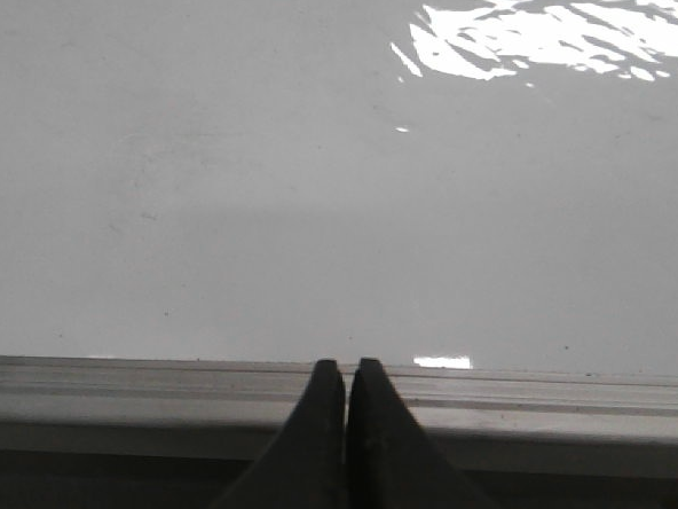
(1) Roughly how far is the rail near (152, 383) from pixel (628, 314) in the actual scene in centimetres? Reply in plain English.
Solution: That's roughly 14.9 cm.
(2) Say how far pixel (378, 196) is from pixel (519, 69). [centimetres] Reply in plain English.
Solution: 6.2 cm or so.
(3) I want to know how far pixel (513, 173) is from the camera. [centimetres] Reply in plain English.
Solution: About 18.0 cm.
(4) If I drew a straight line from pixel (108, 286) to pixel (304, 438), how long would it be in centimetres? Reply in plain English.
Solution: Around 12.8 cm, point to point.
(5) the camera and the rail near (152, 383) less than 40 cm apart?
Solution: Yes.
